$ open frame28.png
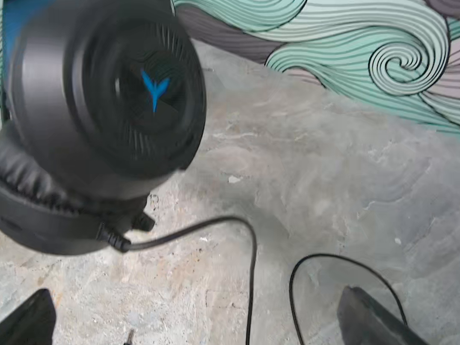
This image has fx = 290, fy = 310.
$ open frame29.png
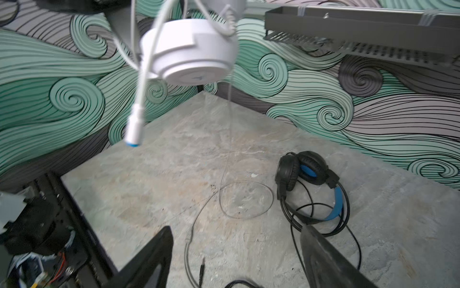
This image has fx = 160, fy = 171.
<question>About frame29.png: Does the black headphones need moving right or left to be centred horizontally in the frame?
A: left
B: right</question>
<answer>A: left</answer>
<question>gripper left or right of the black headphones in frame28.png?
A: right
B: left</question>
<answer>A: right</answer>
